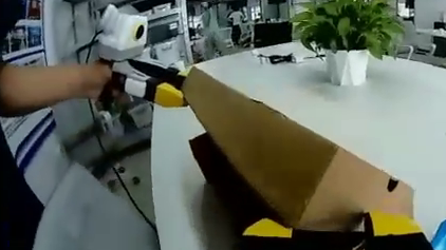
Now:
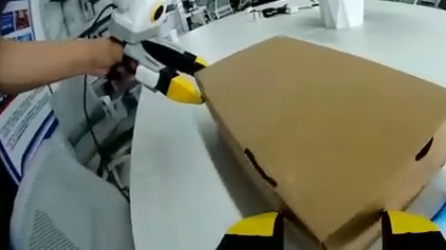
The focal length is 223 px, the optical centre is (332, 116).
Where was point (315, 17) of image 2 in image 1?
[321, 70]
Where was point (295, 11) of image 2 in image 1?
[300, 60]
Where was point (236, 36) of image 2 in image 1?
[245, 81]
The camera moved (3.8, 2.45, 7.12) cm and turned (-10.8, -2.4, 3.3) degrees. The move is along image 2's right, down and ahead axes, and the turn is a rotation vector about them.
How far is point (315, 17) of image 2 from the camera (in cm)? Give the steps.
In image 1: (321, 70)
Lens distortion: too large to triangulate
Estimated depth ≈ 83.5 cm
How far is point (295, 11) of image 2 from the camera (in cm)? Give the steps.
In image 1: (300, 60)
Lens distortion: too large to triangulate
Estimated depth ≈ 98.7 cm
